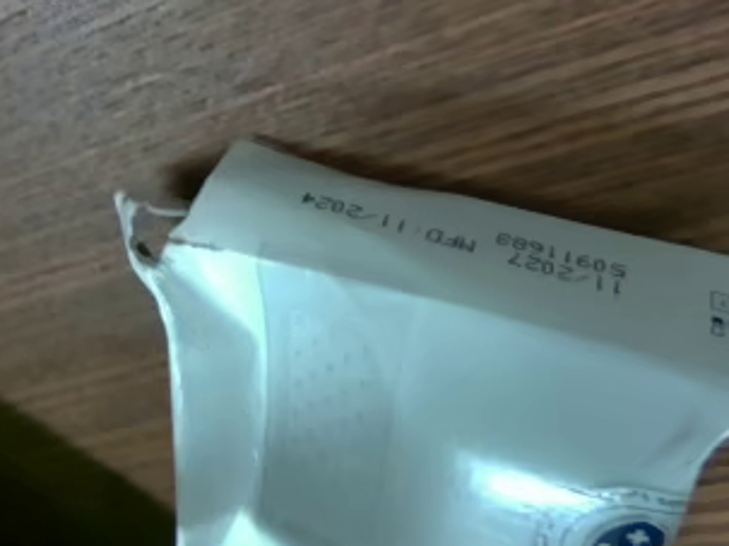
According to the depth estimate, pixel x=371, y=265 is 9.5 cm from the camera.
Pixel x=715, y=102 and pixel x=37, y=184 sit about 9.7 cm from each other.
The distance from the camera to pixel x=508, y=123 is 10.3 cm.
